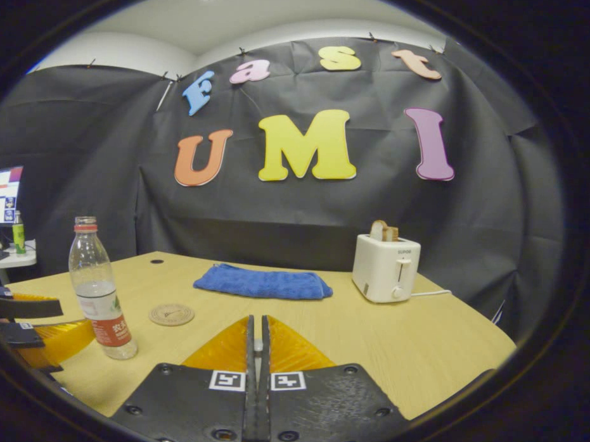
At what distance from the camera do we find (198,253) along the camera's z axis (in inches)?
30.22

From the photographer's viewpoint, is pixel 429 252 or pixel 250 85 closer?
pixel 429 252

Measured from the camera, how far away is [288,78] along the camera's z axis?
69.5 cm

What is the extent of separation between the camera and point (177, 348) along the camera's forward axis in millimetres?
209

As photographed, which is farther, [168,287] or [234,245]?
[234,245]

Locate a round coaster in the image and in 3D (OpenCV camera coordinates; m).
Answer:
(171, 313), at (-0.237, 0.210, 0.303)

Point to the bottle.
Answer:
(101, 293)

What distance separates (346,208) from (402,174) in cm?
23.3

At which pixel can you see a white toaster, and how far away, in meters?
(385, 266), 0.412 meters

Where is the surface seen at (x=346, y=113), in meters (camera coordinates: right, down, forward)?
(0.205, -0.441, 0.625)

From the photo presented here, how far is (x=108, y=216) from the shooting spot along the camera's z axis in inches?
26.60

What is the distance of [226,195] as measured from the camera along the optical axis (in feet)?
2.437

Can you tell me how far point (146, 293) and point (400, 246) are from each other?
0.614 metres

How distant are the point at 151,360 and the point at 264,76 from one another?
1163 mm

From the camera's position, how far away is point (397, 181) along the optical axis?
1.896 ft

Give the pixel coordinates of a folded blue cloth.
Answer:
(262, 282)

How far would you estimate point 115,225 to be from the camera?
2.322 feet

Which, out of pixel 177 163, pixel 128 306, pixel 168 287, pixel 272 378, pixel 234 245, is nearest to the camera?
pixel 272 378

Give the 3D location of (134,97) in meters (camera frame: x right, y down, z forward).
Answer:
(-0.952, -0.929, 0.727)

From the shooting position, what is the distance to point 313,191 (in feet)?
2.195
